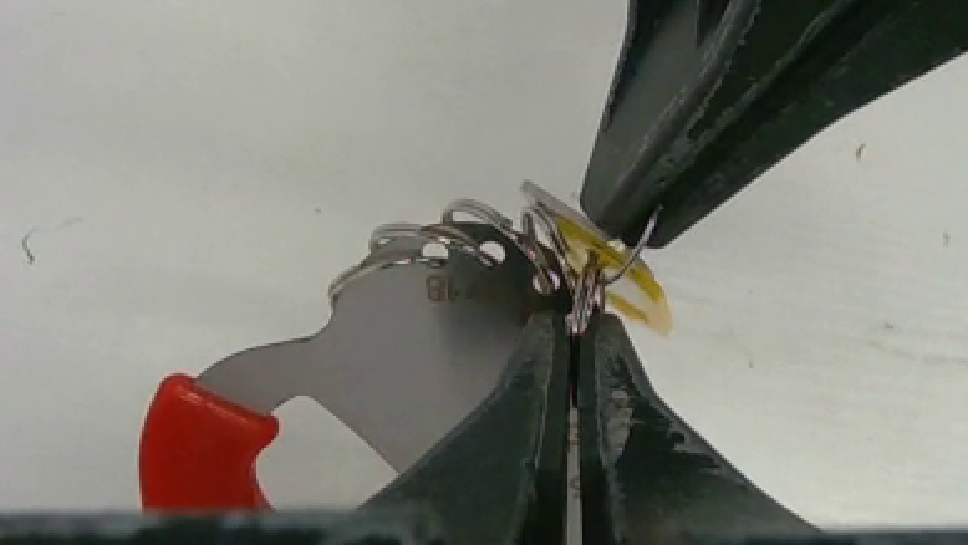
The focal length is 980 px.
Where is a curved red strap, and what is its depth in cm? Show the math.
Location: (202, 444)
Edges: (140, 442), (267, 442)
Span in pixels = 267 - 140 = 127 px
Physical span ≈ 2.1 cm
Distance = focal length × physical span / span in pixels = 980 × 2.1 / 127 = 16.2 cm
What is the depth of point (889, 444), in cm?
26.2
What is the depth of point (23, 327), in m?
0.25
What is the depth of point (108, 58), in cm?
29.8
